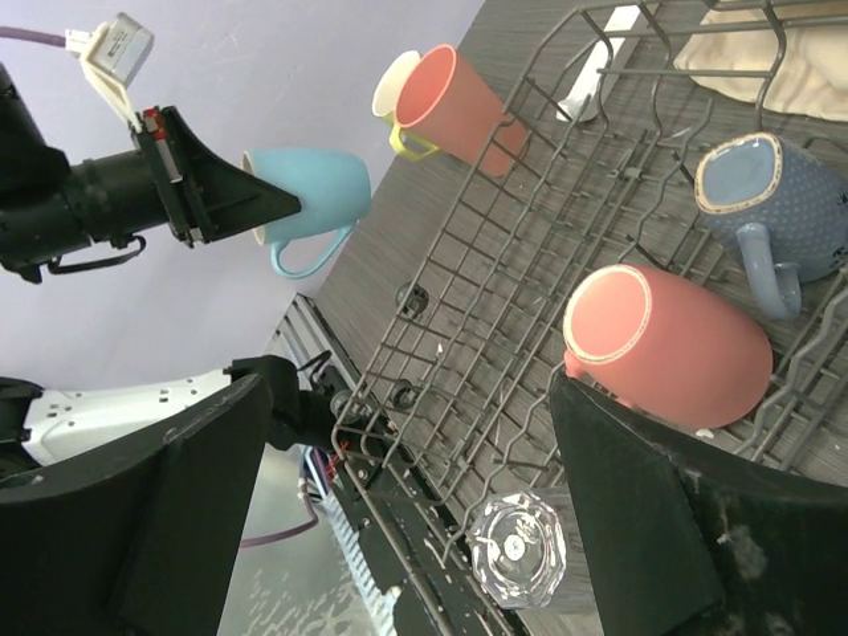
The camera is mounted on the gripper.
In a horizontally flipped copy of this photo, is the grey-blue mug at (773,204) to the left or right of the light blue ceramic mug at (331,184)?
left
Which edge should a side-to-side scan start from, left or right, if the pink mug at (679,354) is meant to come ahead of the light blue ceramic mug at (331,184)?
right
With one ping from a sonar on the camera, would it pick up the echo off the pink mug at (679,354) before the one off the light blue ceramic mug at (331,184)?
yes
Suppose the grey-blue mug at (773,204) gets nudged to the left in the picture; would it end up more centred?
yes
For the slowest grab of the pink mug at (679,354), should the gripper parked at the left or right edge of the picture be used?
left
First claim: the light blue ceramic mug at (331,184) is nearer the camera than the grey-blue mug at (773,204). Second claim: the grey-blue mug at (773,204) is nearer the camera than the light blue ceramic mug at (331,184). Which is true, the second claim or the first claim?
the second claim
